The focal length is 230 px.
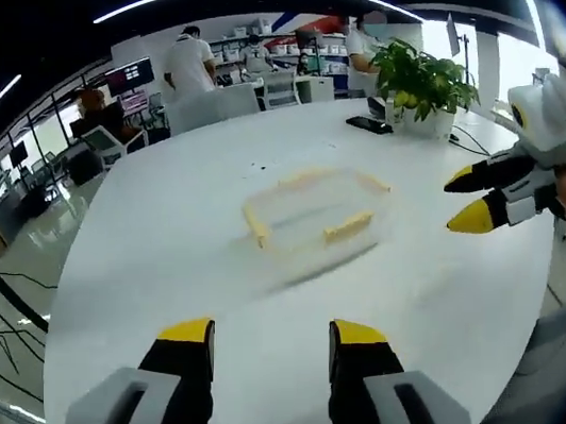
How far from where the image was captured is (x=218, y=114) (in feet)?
3.162

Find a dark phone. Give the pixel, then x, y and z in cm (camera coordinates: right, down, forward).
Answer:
(366, 123), at (28.7, -30.2, 69.2)

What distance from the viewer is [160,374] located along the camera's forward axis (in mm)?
49

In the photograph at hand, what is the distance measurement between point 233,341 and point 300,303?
0.084 meters

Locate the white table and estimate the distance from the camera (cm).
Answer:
[202,231], 34.3 cm

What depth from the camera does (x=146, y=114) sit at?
9.676 ft

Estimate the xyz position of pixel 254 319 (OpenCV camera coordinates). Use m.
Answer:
(-0.029, 0.115, 0.221)

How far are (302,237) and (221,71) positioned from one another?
557.8cm

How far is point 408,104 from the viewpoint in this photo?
552 mm

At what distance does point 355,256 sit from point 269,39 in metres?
6.005

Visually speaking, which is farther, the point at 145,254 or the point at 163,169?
the point at 163,169

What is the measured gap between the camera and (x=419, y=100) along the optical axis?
524mm

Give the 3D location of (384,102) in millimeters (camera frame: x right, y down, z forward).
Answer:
(390, -417, 722)

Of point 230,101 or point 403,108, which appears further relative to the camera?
point 230,101

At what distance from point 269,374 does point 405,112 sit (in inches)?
31.02

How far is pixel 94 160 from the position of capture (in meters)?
2.755

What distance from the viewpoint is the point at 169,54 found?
167.5 cm

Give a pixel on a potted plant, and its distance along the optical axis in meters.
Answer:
(420, 78), 0.496 meters

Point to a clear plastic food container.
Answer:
(314, 207)

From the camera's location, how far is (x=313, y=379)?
163 millimetres

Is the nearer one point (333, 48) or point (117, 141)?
point (117, 141)
